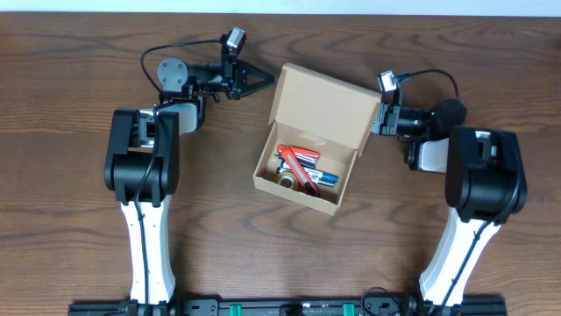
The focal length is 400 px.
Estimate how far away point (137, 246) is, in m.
0.62
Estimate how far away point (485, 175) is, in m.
0.56
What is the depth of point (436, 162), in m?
0.72
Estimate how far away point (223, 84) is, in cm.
76.6
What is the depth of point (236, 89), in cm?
79.2
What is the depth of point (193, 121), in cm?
77.8
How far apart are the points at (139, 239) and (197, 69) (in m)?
0.35
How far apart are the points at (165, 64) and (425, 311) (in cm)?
62.7
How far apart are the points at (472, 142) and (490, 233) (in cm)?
13.5
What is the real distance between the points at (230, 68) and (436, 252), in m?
0.50
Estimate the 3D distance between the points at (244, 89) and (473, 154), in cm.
43.5
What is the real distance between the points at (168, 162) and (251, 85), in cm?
28.9
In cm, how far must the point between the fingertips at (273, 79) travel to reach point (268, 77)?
1.2
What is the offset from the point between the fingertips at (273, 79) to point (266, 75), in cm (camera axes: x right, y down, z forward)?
-1.4, -0.6, -0.7
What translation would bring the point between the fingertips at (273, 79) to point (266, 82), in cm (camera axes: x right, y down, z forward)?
-1.4, 0.7, -0.8
